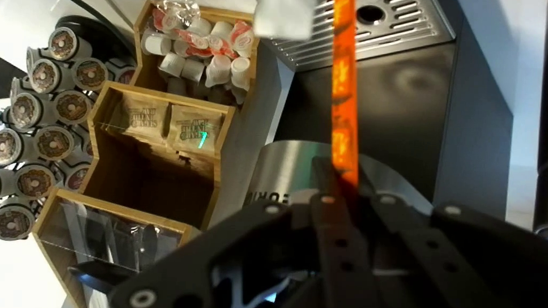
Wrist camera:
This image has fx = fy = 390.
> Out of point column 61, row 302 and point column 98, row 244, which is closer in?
Point column 98, row 244
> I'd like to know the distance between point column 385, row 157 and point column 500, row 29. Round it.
18 cm
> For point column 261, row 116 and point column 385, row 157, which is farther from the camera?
Point column 261, row 116
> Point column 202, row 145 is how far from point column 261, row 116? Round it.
11 cm
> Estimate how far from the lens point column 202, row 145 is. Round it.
45 cm
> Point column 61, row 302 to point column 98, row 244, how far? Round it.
49 cm
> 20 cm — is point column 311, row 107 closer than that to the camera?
No
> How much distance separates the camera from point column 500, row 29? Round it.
40 cm
